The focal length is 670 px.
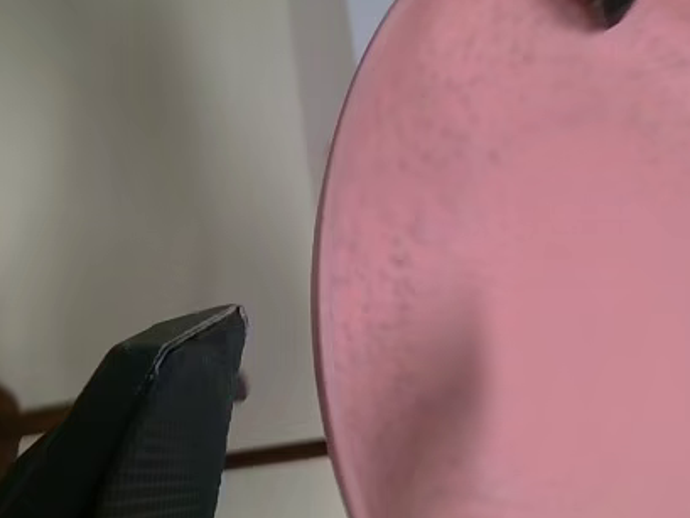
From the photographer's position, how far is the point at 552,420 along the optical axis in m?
0.149

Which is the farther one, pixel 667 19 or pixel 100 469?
pixel 667 19

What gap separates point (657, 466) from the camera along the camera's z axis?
155 mm

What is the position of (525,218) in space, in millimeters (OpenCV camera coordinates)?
(44, -10, 161)

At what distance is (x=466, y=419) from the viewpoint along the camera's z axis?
0.454 feet

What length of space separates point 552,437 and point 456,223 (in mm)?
54

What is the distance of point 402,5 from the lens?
0.142 m

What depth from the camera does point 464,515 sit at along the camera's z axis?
0.132 meters

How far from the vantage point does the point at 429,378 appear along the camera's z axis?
135 mm

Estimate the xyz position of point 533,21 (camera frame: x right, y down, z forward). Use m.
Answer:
(0.048, -0.060, 0.166)

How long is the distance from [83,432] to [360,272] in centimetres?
7.0

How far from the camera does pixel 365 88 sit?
0.440 feet

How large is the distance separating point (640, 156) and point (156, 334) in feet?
0.489

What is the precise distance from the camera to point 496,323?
0.149 meters

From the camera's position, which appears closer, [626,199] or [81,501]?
[81,501]

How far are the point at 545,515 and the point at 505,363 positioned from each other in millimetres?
35

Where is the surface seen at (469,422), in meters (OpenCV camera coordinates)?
(0.027, 0.035, 0.139)

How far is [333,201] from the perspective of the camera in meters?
0.123

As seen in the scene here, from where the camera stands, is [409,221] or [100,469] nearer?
[100,469]

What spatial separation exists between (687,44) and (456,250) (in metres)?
0.099

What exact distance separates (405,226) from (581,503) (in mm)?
76
